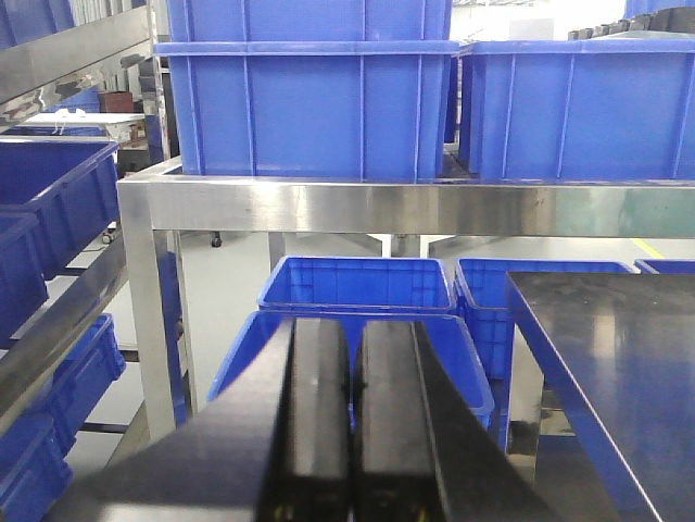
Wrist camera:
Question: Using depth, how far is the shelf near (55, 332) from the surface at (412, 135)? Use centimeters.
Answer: 61.5 cm

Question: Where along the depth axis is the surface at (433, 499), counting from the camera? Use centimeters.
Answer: Depth: 6.9 cm.

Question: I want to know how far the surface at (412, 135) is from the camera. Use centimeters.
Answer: Depth: 64.5 cm.

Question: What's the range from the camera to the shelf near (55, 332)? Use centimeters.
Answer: The shelf near (55, 332) sits about 83.0 cm away.

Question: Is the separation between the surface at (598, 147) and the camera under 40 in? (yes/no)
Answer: yes

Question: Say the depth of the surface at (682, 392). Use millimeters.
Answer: I'd estimate 406 mm.

